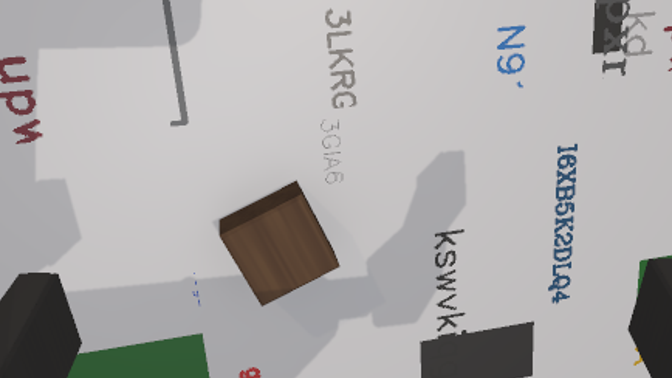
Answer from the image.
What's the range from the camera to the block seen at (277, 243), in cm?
about 18.3 cm
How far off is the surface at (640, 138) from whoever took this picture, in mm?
about 207 mm
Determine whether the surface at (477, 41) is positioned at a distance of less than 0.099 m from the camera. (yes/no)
no
